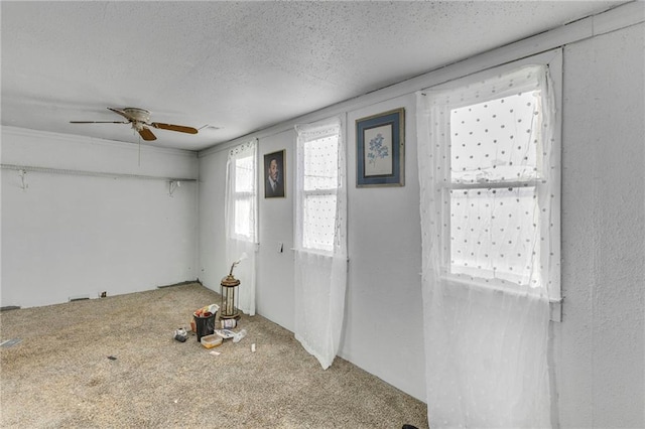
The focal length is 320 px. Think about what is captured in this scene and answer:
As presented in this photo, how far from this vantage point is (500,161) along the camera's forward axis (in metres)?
1.83

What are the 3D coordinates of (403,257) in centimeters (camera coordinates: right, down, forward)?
(61, 32, 238)

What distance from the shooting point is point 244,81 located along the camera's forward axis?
2389 millimetres

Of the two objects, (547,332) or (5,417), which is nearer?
(547,332)

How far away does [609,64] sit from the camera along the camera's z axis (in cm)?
152

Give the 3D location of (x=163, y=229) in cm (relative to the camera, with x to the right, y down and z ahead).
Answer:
(-265, 24, 525)

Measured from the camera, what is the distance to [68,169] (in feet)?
14.3

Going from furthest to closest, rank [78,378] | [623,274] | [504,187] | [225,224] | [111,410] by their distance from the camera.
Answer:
[225,224] → [78,378] → [111,410] → [504,187] → [623,274]

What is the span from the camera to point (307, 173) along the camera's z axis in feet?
10.7

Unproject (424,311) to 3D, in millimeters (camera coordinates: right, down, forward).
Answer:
(697, 662, 2146)

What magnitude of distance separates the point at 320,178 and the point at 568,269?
2064 mm

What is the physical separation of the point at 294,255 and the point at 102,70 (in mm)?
2256

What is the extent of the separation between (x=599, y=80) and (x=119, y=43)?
2.58 metres

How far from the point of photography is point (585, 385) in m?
1.59

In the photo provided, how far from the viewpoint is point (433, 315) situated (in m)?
2.10

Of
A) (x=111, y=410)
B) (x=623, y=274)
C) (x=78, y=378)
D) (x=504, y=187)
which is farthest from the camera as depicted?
(x=78, y=378)

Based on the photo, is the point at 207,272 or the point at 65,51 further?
the point at 207,272

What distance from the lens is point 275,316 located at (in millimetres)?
3783

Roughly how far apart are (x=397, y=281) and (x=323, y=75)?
5.36 ft

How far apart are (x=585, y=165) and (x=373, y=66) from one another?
135 cm

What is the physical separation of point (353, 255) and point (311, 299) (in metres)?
0.69

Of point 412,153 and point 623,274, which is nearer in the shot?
point 623,274

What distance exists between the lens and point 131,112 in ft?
9.91
